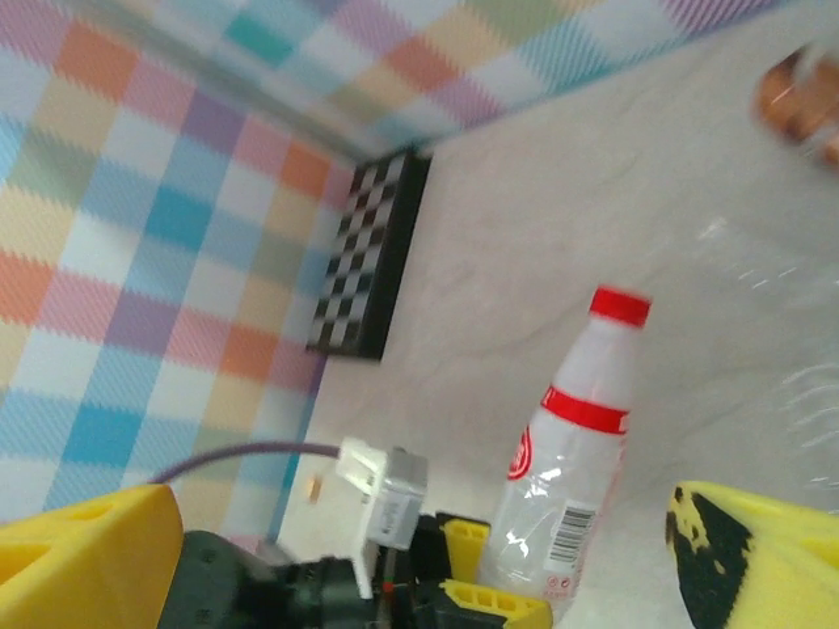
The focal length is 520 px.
Is the gripper going to be short of the cap even after moving 20 in in the direction it points? Write 1 for yes and 0 for no.
Answer: 0
Is the red-capped white bottle still farther away than 7 in along the line the tool tip is pointing? Write 1 for yes and 0 for no.
Answer: 0
Does the red-capped white bottle lie on the left-hand or right-hand side of the gripper?
Answer: Right
